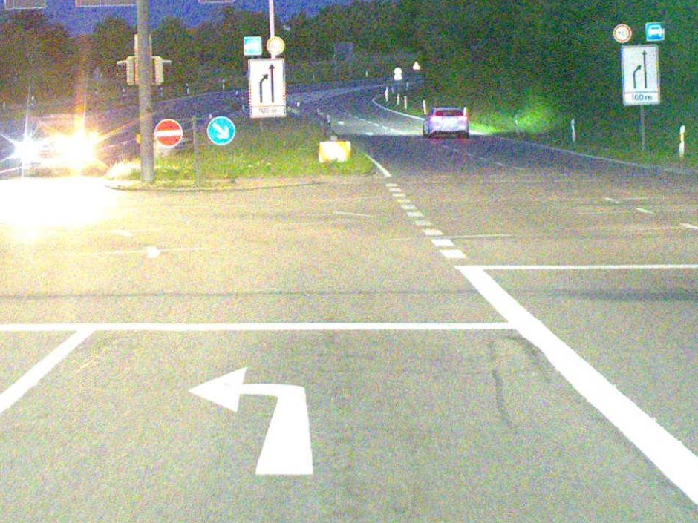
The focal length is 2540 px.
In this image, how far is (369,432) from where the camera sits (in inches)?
518

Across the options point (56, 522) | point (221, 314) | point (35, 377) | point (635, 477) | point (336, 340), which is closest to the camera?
point (56, 522)

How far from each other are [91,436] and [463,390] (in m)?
2.98

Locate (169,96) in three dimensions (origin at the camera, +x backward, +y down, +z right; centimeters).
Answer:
(-5701, -369, -402)

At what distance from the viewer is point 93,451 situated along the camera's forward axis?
1244 cm

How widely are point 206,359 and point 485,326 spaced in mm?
3167

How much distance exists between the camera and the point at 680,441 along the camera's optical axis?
12.8 m

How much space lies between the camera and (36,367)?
16592 millimetres

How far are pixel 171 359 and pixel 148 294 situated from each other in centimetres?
600

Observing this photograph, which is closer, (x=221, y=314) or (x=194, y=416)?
(x=194, y=416)

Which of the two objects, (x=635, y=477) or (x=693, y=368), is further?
(x=693, y=368)

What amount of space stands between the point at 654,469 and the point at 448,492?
120cm

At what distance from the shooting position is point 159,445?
12.7 metres

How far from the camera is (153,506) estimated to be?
10661 mm

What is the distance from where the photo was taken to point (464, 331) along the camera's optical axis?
63.5 feet

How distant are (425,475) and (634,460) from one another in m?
1.10

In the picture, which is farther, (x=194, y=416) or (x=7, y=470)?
(x=194, y=416)

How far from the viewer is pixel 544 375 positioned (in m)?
16.1

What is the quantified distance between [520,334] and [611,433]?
607 cm

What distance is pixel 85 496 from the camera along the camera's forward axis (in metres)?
11.0

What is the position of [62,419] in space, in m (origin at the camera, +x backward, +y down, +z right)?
(-13.80, 0.85, -1.56)

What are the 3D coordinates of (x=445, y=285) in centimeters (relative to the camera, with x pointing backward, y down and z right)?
(-2466, 23, 93)

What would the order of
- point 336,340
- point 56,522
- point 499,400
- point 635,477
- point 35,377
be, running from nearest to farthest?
point 56,522
point 635,477
point 499,400
point 35,377
point 336,340
